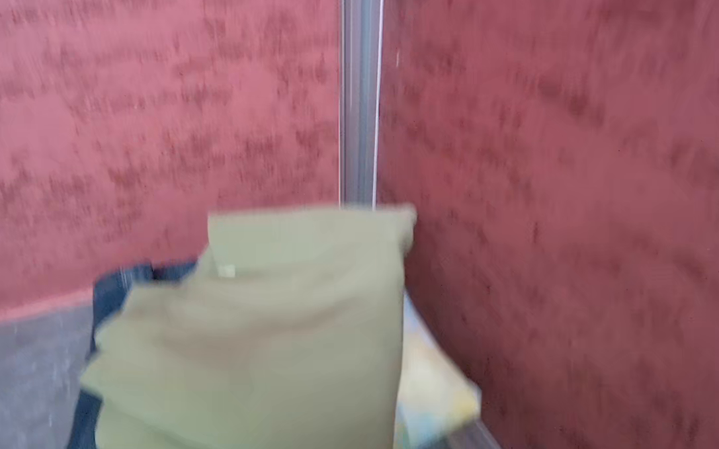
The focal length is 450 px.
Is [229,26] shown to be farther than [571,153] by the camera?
Yes

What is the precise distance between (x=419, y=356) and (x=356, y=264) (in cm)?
8.1

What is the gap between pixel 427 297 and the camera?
0.462 m

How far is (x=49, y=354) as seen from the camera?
1.281 ft

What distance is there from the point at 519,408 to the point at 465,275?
104 mm

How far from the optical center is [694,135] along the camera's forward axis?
217 mm

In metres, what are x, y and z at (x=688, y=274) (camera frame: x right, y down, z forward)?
(0.143, 0.023, 0.226)

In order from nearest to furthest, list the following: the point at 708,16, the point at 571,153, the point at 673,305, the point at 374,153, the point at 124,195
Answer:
1. the point at 708,16
2. the point at 673,305
3. the point at 571,153
4. the point at 124,195
5. the point at 374,153

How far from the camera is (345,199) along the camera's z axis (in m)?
0.540

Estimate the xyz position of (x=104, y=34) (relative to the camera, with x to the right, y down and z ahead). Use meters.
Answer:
(-0.221, -0.154, 0.368)

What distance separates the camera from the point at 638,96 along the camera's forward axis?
235 millimetres

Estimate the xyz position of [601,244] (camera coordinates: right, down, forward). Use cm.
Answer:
(12.6, 1.2, 26.6)

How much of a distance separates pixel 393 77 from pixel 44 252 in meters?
0.392

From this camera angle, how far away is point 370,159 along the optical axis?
20.08 inches

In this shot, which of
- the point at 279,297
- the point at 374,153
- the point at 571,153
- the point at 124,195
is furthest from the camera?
the point at 374,153

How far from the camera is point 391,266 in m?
0.346

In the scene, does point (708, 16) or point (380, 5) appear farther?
point (380, 5)

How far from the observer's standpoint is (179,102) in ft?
1.378

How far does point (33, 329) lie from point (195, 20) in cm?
33.8

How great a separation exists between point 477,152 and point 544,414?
0.180 metres

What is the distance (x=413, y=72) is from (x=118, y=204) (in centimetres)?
31.2

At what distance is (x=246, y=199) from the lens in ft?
1.621

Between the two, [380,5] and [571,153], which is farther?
[380,5]
